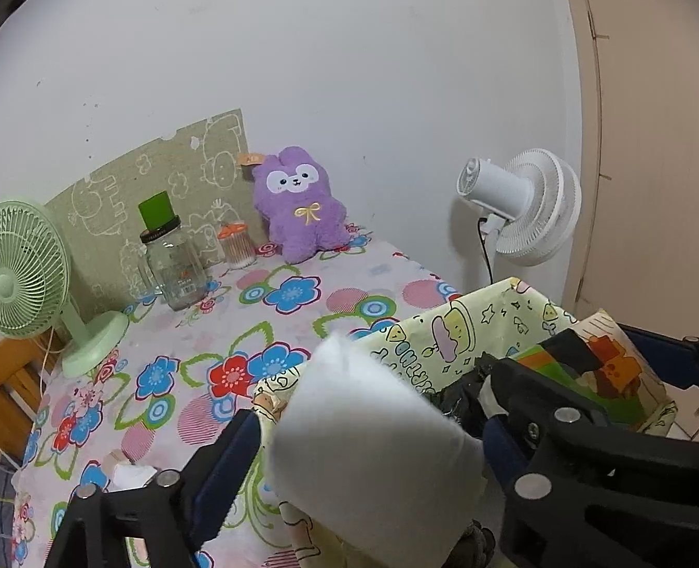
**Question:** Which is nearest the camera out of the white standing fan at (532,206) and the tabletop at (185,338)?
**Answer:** The closer one is the tabletop.

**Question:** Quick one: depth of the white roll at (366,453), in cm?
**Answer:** The camera is 10.0 cm from the white roll at (366,453).

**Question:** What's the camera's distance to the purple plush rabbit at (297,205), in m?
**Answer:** 0.511 m or so.

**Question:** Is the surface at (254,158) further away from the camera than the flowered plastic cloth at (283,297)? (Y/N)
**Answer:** Y

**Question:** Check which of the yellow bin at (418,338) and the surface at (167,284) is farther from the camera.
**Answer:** the surface at (167,284)

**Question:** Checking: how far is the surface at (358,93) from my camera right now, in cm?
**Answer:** Looks like 58.2 cm.

